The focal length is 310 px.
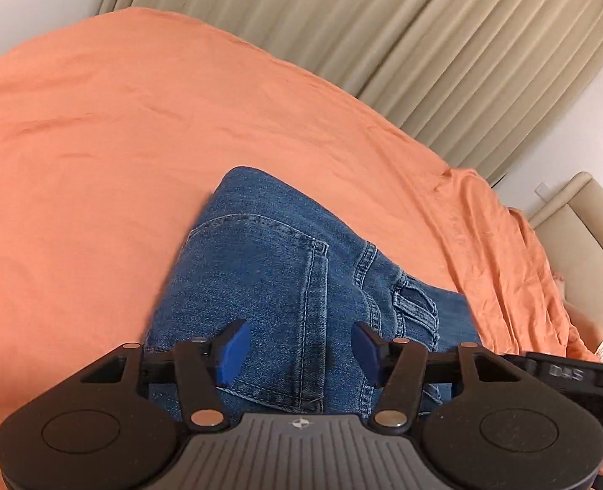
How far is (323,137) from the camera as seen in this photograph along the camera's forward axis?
1.831ft

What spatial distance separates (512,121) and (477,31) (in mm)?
574

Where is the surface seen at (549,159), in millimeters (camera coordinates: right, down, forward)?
(1461, -515, 1370)

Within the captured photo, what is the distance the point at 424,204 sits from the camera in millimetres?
632

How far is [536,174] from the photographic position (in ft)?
4.74

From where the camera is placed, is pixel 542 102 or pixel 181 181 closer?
pixel 181 181

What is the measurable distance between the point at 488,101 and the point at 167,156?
1.71m

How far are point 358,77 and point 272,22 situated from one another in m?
0.47

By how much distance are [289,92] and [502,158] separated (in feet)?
5.18

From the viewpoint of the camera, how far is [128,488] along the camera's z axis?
35 mm

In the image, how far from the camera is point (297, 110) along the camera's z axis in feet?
1.91

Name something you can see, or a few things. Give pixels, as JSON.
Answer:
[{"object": "beige headboard", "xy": [583, 241]}, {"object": "back pocket", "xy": [265, 275]}]

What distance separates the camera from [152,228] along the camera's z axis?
0.739ft

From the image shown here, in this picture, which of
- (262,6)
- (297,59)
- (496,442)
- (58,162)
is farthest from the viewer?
(297,59)

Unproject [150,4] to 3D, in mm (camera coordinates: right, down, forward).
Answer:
(-603, -976, 876)

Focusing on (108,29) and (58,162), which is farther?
(108,29)

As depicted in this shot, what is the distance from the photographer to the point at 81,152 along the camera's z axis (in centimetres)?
22.1

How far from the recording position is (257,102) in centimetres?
50.0
